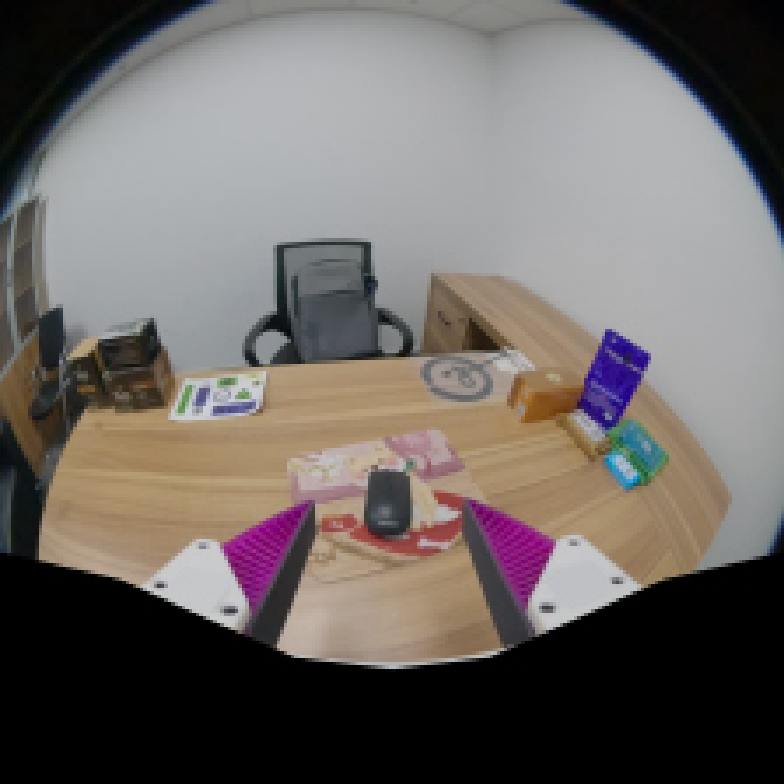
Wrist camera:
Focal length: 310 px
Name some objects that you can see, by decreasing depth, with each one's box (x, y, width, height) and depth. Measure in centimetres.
- wooden cabinet: [420, 276, 84, 78]; 121.5 cm
- black office chair: [242, 238, 171, 130]; 115.5 cm
- grey backpack: [290, 259, 88, 101]; 113.3 cm
- white sticker sheet: [168, 371, 98, 53]; 53.9 cm
- brown cardboard box: [508, 368, 76, 56]; 51.8 cm
- purple box: [578, 329, 73, 101]; 50.7 cm
- blue small box: [606, 452, 34, 38]; 43.9 cm
- pink anime mouse pad: [287, 430, 196, 151]; 42.0 cm
- black computer mouse: [364, 469, 49, 67]; 35.6 cm

